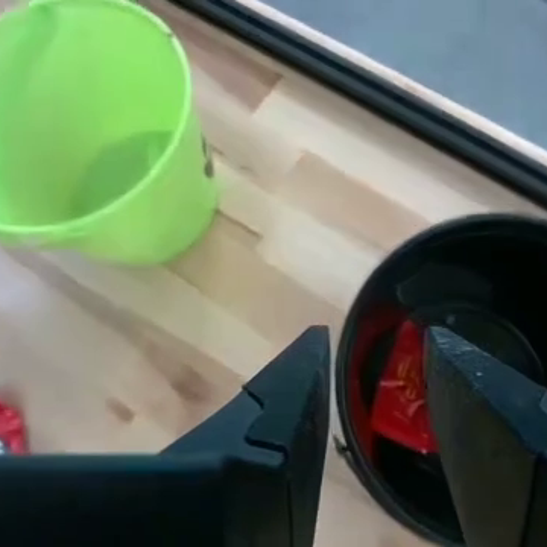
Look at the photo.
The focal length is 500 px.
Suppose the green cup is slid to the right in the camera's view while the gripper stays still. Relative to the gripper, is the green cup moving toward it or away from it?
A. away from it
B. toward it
B

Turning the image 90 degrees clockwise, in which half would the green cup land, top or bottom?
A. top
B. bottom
A

